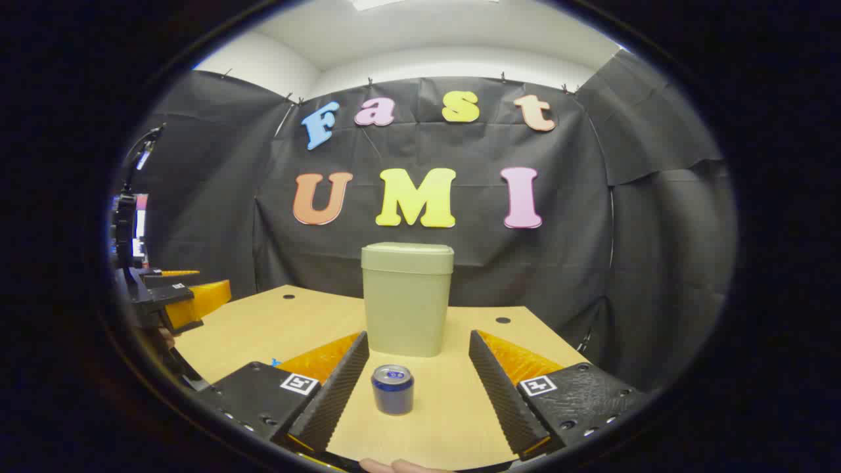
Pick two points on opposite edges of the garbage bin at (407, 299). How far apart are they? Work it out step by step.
True span ≈ 18.7 cm
Edge pixels: (363, 297), (448, 301)
Span in the image = √((448 − 363)² + (301 − 297)²) = 85 px
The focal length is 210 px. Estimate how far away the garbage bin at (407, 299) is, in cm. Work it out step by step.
Distance = focal length × true span ÷ span in the image = 210 × 18.7 ÷ 85 = 46.2 cm
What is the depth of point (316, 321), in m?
0.589
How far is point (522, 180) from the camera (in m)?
0.793
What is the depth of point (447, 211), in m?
0.889
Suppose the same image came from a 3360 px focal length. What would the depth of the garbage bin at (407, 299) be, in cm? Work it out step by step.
Distance = focal length × true span ÷ span in the image = 3360 × 18.7 ÷ 85 = 739.2 cm
